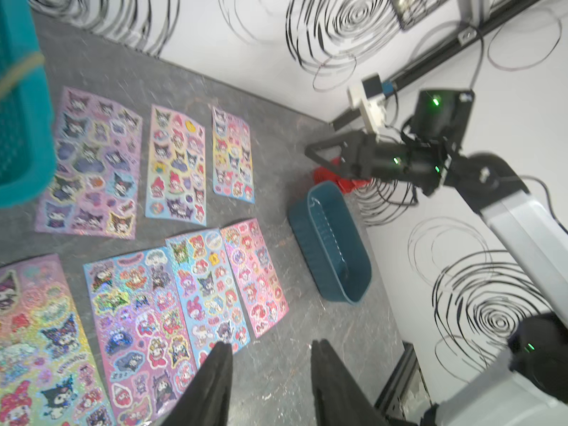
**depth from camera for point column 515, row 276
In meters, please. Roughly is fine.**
0.62 m.

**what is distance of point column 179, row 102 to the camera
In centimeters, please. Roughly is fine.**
39 cm.

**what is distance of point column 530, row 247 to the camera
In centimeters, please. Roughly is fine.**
32 cm.

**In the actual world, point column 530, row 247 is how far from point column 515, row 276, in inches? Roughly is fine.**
16 in.

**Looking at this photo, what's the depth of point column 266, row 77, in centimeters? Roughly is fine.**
55 cm.

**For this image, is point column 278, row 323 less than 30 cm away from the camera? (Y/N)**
N.

